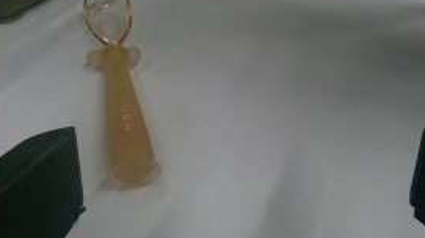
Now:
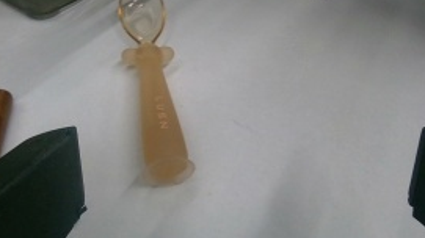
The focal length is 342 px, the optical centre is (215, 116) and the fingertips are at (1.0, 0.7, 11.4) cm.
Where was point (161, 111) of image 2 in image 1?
[126, 112]
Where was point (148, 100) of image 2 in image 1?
[113, 102]
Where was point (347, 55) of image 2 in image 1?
[318, 52]
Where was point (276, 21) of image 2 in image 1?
[247, 19]
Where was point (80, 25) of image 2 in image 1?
[45, 28]
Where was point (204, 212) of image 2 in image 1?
[173, 212]
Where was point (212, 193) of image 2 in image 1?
[181, 193]
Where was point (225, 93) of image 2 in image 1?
[193, 91]
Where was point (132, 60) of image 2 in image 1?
[98, 62]
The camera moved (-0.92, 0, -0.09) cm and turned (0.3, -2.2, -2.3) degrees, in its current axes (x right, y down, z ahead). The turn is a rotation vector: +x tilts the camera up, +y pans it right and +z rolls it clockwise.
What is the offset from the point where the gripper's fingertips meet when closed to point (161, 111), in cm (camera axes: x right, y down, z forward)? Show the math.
Same point in image 1: (126, 112)
Lens distortion: small
Without the rotation = (126, 112) rotated by (-0.3, 2.2, 2.3) degrees = (140, 111)
Parallax in x = 140 - 161 = -21 px
Pixels from centre = 140 - 215 = -75 px
Depth = (focal length × move right - pixels from centre × move ahead) / parallax = (342 × (-0.92) - (-75) × (-0.09)) / (-21) = (-314.64 - 6.75) / (-21) = -321.39 / (-21) = 15.3 cm
Right of the camera = (x - centre x) × depth / focal length = (161 - 215) × 15.3 / 342 = -2.4 cm
Down from the camera = (y - centre y) × depth / focal length = (111 - 116) × 15.3 / 342 = -0.2 cm
From the fingertips = (right, down, depth) - fingertips = (-2.4, -0.2, 15.3) - (1.0, 0.7, 11.4) = (-3.4, -0.9, 3.9) cm
Between the fingers? no
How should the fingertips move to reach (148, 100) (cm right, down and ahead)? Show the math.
Same point in image 1: (113, 102)
Lens distortion: small
Without the rotation = (113, 102) rotated by (-0.3, 2.2, 2.3) degrees = (128, 100)
Parallax in x = 128 - 148 = -20 px
Pixels from centre = 128 - 215 = -87 px
Depth = (focal length × move right - pixels from centre × move ahead) / parallax = (342 × (-0.92) - (-87) × (-0.09)) / (-20) = (-314.64 - 7.83) / (-20) = -322.47 / (-20) = 16.1 cm
Right of the camera = (x - centre x) × depth / focal length = (148 - 215) × 16.1 / 342 = -3.2 cm
Down from the camera = (y - centre y) × depth / focal length = (100 - 116) × 16.1 / 342 = -0.8 cm
From the fingertips = (right, down, depth) - fingertips = (-3.2, -0.8, 16.1) - (1.0, 0.7, 11.4) = (-4.2, -1.5, 4.7) cm
Between the fingers? no
